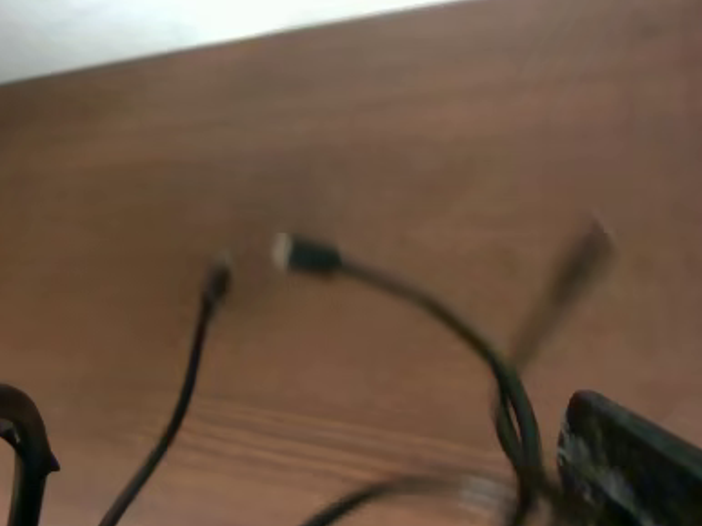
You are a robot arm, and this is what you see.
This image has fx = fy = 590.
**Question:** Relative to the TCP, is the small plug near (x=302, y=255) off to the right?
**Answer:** Yes

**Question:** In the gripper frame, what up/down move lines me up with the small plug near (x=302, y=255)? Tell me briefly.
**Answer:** Move the gripper 170 millimetres down.

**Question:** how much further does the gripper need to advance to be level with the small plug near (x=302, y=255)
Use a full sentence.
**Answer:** Along where the gripper points, the separation between its tips and the small plug near (x=302, y=255) is 362 millimetres.

